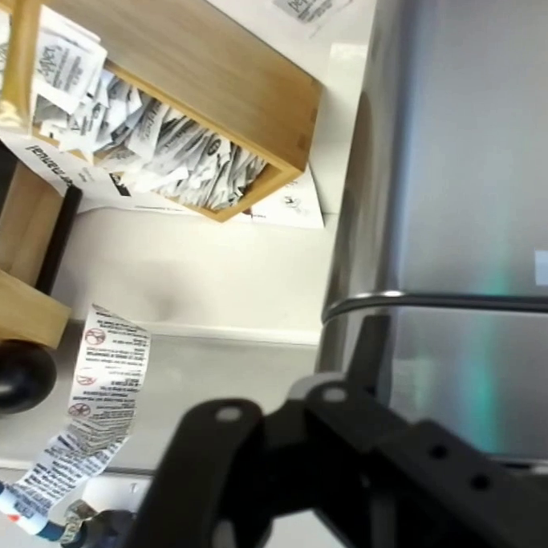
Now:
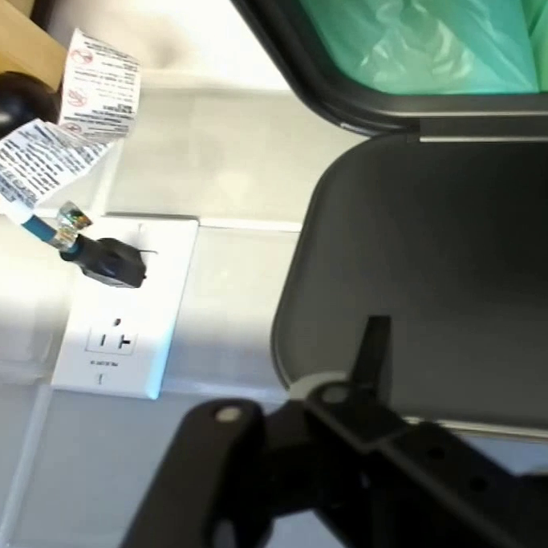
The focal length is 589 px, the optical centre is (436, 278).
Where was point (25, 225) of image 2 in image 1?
[39, 533]
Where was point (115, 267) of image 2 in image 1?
[113, 545]
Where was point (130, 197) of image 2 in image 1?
[122, 451]
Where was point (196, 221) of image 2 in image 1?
hidden
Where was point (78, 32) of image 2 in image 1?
[91, 309]
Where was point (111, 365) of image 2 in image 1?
out of view
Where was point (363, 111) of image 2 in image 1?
hidden
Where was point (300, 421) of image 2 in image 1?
on the gripper
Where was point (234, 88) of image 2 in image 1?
[230, 339]
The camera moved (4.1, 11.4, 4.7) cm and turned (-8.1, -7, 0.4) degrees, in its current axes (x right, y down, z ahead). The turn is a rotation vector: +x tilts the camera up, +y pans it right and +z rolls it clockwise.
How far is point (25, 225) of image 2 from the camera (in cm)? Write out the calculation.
In image 1: (39, 533)
Lens distortion: small
With the camera's turn undone = (39, 533) rotated by (8.1, 7, -0.4) degrees = (153, 428)
Disparity in y = 428 - 225 = 203 px
Pixels from centre = 428 - 278 = 150 px
Depth = (focal length · move down - pixels from centre · move ahead) / disparity = (589 · 11.4 - 150 · 4.7) / 203 = (6714.6 - 705) / 203 = 6009.6 / 203 = 29.6 cm
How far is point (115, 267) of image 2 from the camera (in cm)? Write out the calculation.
In image 1: (113, 545)
Lens distortion: small
With the camera's turn undone = (113, 545) rotated by (8.1, 7, -0.4) degrees = (216, 440)
Disparity in y = 440 - 267 = 173 px
Pixels from centre = 440 - 278 = 162 px
Depth = (focal length · move down - pixels from centre · move ahead) / disparity = (589 · 11.4 - 162 · 4.7) / 173 = (6714.6 - 761.4) / 173 = 5953.2 / 173 = 34.4 cm
